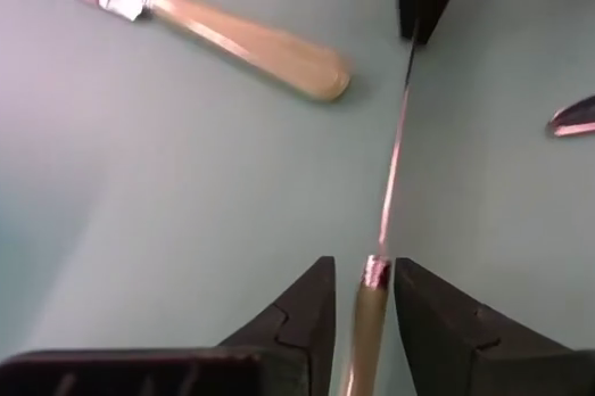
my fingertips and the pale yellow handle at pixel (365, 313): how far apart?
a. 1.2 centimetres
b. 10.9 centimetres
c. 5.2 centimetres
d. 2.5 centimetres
a
